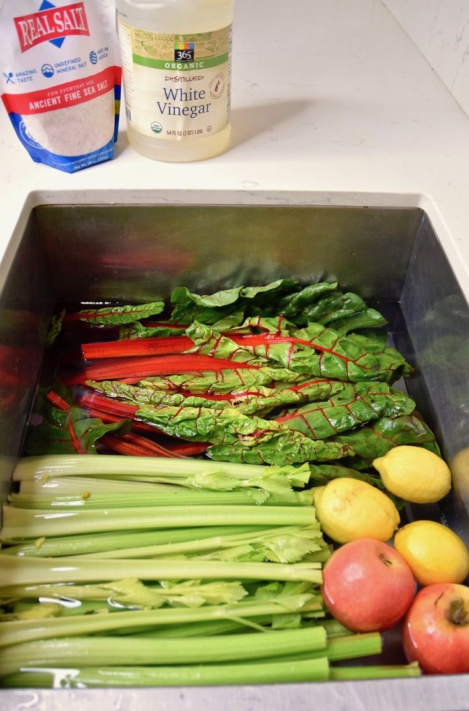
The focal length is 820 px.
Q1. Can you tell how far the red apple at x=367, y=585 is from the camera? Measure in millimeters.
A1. Around 640 millimeters.

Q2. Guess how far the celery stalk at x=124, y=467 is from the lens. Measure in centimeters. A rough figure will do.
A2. About 75 centimeters from the camera.

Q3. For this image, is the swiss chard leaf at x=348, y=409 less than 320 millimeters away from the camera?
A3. No.

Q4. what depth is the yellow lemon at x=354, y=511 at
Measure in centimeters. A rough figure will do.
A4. It's 70 centimeters away.

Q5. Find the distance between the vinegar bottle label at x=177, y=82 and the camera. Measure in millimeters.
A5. Close to 745 millimeters.

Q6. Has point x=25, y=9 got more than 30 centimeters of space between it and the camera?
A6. Yes.

